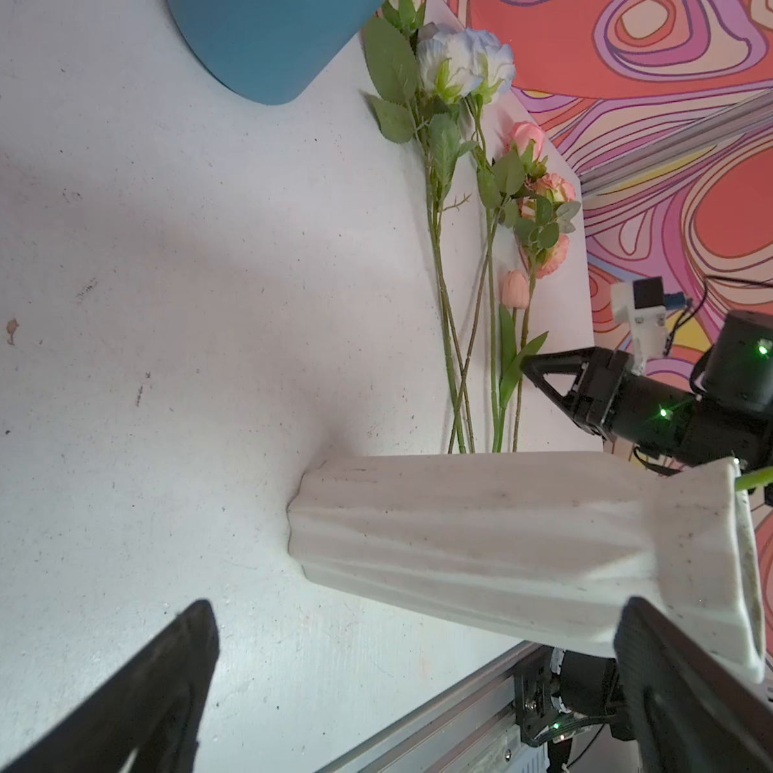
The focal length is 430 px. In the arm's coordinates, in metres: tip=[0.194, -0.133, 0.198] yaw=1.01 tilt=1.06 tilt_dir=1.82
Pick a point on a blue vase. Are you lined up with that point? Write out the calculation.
Blue vase: pixel (266, 44)
Where the gripper would land if lowered vertically: (121, 547)
Gap right in the image ≈ 0.025 m
Gap up in the image ≈ 0.265 m
Image right, in the arm's axes = (cos(yaw), sin(yaw)) = (cos(1.01), sin(1.01)) = (0.532, 0.847)
Image up, in the arm's axes = (-sin(yaw), cos(yaw)) = (-0.847, 0.532)
Move = gap right × image right + gap up × image up = 0.025 × (0.532, 0.847) + 0.265 × (-0.847, 0.532) = (-0.211, 0.162) m
New position = tip + move = (0.194, -0.133) + (-0.211, 0.162) = (-0.017, 0.029) m
Distance to move = √((-0.211)² + 0.162²) = 0.266 m
Lined up (within 0.02 m)? 0.266 ≥ 0.02, so no
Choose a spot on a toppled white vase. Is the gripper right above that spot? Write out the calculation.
Toppled white vase: pixel (506, 543)
Where the gripper would land if lowered vertically: (121, 547)
Gap right in the image ≈ 0.087 m
Gap up in the image ≈ 0.006 m
Image right, in the arm's axes = (cos(yaw), sin(yaw)) = (cos(1.01), sin(1.01)) = (0.532, 0.847)
Image up, in the arm's axes = (-sin(yaw), cos(yaw)) = (-0.847, 0.532)
Move = gap right × image right + gap up × image up = 0.087 × (0.532, 0.847) + 0.006 × (-0.847, 0.532) = (0.041, 0.077) m
New position = tip + move = (0.194, -0.133) + (0.041, 0.077) = (0.235, -0.056) m
Distance to move = √(0.041² + 0.077²) = 0.087 m
Lined up (within 0.02 m)? 0.087 ≥ 0.02, so no
